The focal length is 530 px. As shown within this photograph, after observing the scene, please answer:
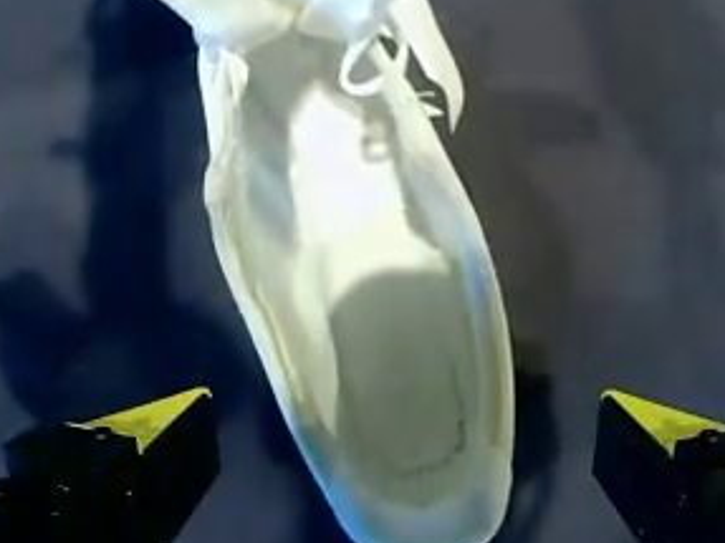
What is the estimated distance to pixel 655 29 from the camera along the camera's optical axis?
234 millimetres

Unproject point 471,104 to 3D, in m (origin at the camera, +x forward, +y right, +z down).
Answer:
(0.241, 0.052, -0.079)

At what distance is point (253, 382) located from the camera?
246mm

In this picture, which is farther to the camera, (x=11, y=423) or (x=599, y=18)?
(x=11, y=423)

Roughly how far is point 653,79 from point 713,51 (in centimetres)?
4.9

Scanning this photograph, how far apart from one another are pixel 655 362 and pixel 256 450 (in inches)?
7.80

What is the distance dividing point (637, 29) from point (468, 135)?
11.5 cm

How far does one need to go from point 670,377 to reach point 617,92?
148mm

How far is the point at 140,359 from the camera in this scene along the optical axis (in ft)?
0.823

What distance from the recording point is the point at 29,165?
0.259m

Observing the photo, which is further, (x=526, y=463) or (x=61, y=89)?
(x=61, y=89)

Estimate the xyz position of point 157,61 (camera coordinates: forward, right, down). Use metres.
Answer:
(0.254, -0.112, -0.108)

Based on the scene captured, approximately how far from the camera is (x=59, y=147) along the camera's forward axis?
0.258 metres

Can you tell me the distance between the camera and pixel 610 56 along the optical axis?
0.236 meters

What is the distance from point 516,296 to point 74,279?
0.737ft

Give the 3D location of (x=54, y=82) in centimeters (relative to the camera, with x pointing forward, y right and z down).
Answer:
(26.0, -18.4, -10.4)

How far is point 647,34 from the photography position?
23.4 cm

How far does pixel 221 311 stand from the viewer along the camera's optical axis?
24.8cm

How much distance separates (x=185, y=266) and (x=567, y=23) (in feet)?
0.750

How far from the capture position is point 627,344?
232mm
